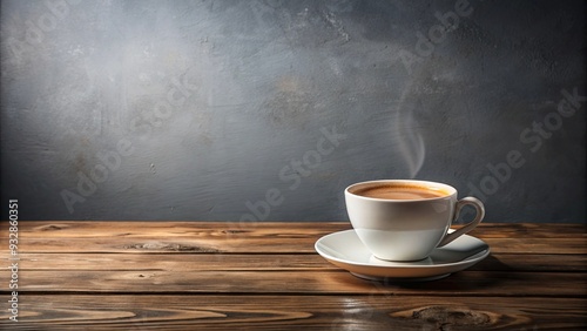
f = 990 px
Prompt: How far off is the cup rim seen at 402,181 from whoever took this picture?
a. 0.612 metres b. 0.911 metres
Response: b

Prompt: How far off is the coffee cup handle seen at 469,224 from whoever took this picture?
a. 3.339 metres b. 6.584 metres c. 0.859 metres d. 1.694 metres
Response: c

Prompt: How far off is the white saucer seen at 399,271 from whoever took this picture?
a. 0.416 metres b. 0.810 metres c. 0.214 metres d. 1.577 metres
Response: b

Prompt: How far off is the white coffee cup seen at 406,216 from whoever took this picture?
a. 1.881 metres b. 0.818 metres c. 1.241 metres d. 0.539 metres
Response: b

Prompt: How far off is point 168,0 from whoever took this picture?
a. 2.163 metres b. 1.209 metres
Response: b

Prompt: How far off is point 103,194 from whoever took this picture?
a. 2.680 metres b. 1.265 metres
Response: b

